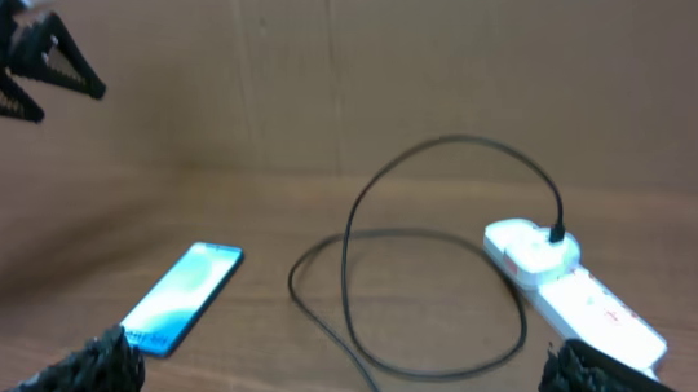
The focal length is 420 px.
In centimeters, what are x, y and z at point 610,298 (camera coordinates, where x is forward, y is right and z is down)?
(39.5, 25.1, 9.8)

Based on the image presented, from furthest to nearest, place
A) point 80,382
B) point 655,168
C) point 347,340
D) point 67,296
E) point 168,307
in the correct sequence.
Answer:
1. point 655,168
2. point 67,296
3. point 168,307
4. point 347,340
5. point 80,382

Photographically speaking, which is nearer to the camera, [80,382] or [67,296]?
[80,382]

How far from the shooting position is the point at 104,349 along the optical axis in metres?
0.081

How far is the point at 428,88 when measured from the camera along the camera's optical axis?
593 millimetres

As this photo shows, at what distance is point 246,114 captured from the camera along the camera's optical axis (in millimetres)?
676

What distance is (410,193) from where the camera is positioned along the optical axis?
2.046 ft

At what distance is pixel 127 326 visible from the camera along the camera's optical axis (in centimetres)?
43.1

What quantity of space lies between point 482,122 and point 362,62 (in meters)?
0.191

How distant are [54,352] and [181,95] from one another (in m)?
0.417

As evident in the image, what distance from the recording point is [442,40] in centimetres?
55.7

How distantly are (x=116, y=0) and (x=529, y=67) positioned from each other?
1.962ft

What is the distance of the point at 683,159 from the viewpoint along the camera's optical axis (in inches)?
22.25

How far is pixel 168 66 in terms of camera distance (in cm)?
66.3

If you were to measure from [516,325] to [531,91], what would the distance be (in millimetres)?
322

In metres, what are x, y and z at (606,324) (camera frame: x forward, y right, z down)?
(0.369, 0.231, 0.115)

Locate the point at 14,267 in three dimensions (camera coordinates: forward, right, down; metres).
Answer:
(0.542, -0.434, 0.092)

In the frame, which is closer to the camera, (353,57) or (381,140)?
(353,57)

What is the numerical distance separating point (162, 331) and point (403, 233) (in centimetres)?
30.2

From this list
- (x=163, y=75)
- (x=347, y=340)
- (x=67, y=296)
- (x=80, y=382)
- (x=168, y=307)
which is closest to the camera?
(x=80, y=382)

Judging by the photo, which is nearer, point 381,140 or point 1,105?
point 1,105

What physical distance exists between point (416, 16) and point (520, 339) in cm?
40.8

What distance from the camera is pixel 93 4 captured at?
0.638 metres
